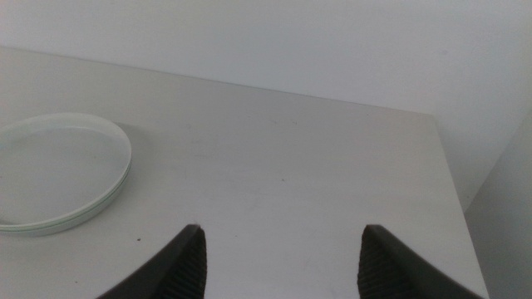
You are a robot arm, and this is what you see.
The range from the camera to the white bowl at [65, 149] is 469 mm.
Centering the tool tip on the white bowl calls for a sideways translation of 257 mm to the left.
